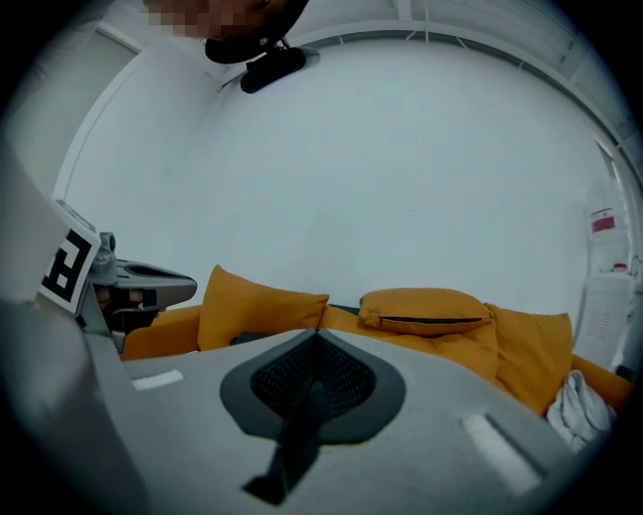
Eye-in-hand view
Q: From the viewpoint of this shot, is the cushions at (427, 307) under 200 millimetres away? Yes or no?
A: No.
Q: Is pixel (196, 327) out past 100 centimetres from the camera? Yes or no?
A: No.
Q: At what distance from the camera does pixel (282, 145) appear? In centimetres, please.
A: 70.2 centimetres.
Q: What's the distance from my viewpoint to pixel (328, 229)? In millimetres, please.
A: 577 millimetres.
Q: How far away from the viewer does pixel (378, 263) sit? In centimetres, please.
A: 50.5 centimetres.
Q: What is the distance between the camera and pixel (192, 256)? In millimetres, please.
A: 861 millimetres.
